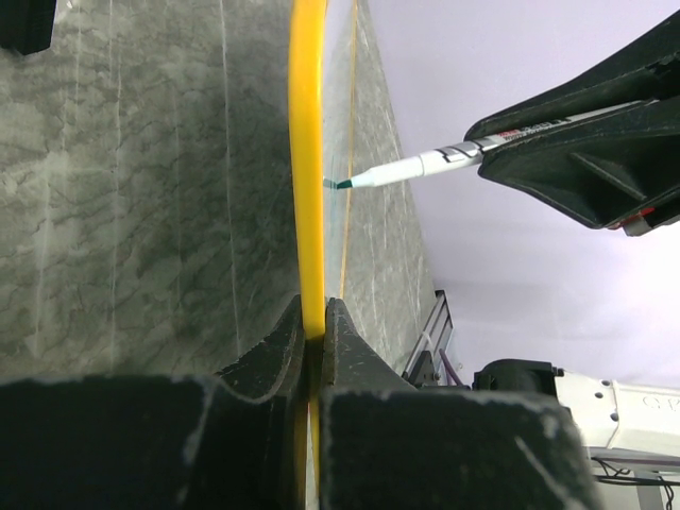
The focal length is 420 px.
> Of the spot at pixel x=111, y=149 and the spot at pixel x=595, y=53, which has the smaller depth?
The spot at pixel x=111, y=149
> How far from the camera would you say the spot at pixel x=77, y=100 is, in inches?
About 6.8 inches
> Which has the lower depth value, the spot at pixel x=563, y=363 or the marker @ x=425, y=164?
The marker @ x=425, y=164
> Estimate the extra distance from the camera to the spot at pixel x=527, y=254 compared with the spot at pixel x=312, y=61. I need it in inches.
About 23.6 inches
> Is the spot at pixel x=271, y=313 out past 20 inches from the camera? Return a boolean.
False
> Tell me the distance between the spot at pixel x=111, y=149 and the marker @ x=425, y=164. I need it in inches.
About 5.4 inches
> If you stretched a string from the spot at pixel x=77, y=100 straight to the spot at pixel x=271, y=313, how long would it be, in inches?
About 6.2 inches
